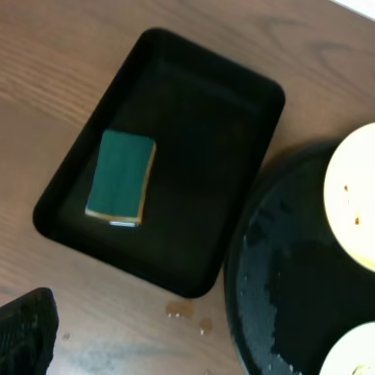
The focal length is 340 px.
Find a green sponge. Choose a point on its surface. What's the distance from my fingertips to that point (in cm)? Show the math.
Where the fingertips would meet: pixel (215, 307), depth ≈ 9.5 cm
Green sponge: pixel (120, 177), depth ≈ 34.6 cm
Ahead = object depth − fingertip depth = 34.6 − 9.5 = 25.1 cm
Right of the fingertips ≈ -10.0 cm
Down from the fingertips ≈ -4.4 cm
Straight-line distance = √(ahead² + right² + down²) = √(25.1² + (-10.0)² + (-4.4)²) = 27.4 cm
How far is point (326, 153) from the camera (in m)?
0.43
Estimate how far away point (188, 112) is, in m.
0.42
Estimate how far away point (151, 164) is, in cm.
38.8
